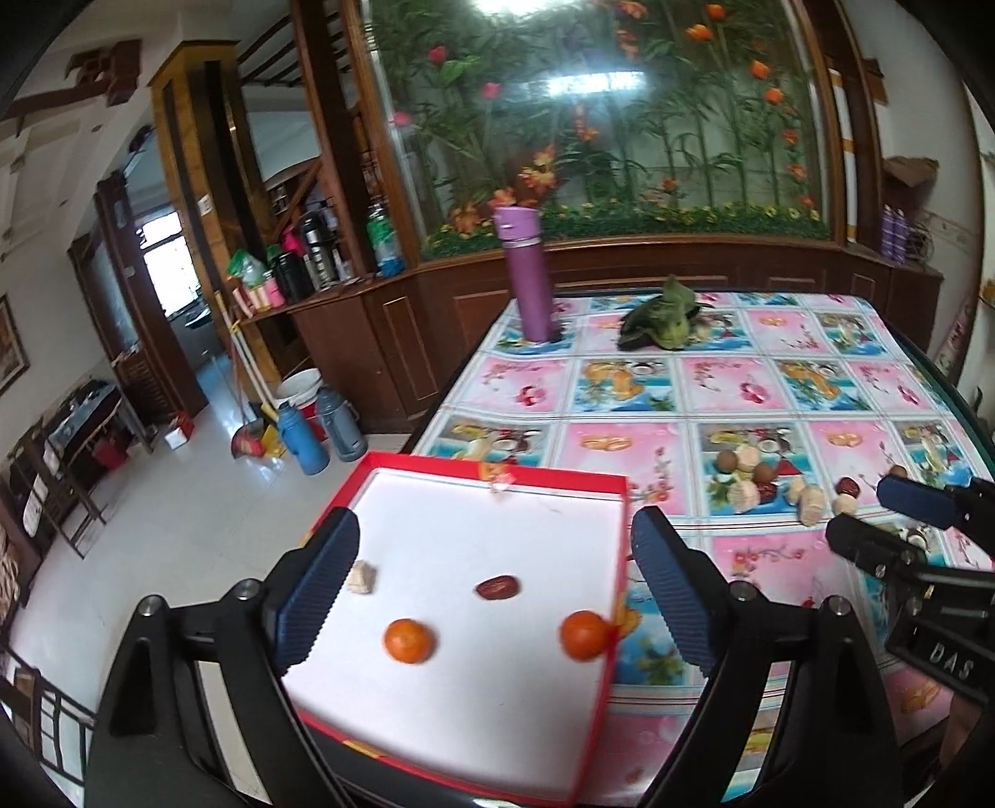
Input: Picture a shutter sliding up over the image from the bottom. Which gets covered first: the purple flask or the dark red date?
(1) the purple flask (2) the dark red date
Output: (2)
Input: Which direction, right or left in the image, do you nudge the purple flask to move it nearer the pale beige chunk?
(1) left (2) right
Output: (1)
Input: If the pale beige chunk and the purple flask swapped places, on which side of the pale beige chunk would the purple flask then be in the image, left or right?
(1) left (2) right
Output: (1)
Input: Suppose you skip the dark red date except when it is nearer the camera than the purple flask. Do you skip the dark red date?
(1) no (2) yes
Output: (1)
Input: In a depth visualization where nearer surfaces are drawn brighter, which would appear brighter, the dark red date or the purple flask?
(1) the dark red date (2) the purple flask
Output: (1)
